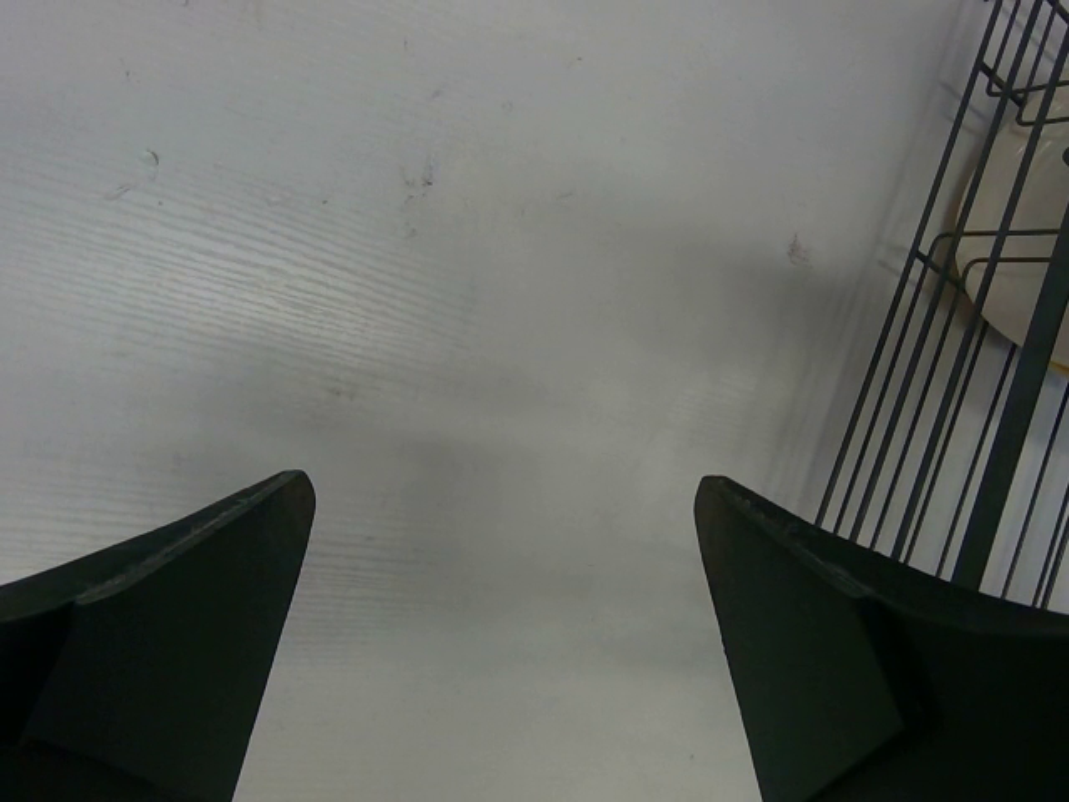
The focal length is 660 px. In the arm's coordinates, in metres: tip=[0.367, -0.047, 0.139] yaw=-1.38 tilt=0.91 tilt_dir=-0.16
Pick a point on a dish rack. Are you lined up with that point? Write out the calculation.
Dish rack: at (947, 480)
Spot straight below the gripper: (391, 439)
Gap right in the picture ≈ 0.330 m
Gap up in the picture ≈ -0.034 m
Picture right, in the arm's axes = (cos(yaw), sin(yaw)) = (cos(-1.38), sin(-1.38)) = (0.190, -0.982)
Picture up, in the arm's axes = (-sin(yaw), cos(yaw)) = (0.982, 0.190)
Move = gap right × picture right + gap up × picture up = 0.330 × (0.190, -0.982) + (-0.034) × (0.982, 0.190) = (0.029, -0.331) m
Goal = tip + move = (0.367, -0.047) + (0.029, -0.331) = (0.396, -0.378) m
Distance to move = √(0.029² + (-0.331)²) = 0.332 m
Lined up (within 0.02 m)? 0.332 ≥ 0.02, so no
